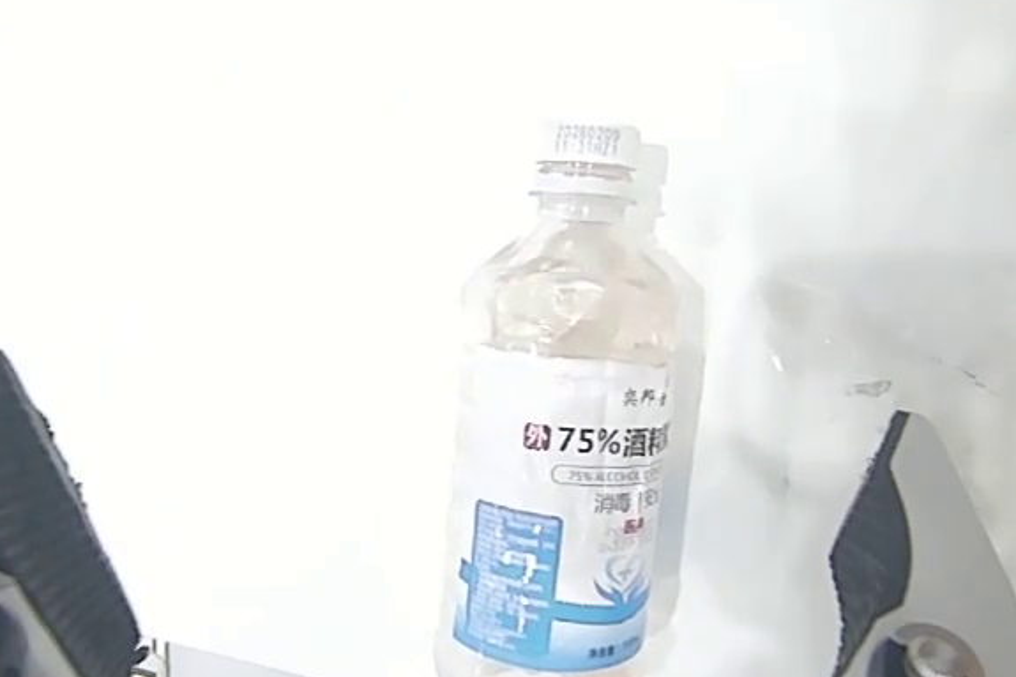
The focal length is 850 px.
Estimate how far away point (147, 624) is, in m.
0.362
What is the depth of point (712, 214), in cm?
26.7
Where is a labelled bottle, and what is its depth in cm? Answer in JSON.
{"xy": [569, 322], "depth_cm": 22.9}
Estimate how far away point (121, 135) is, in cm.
32.4
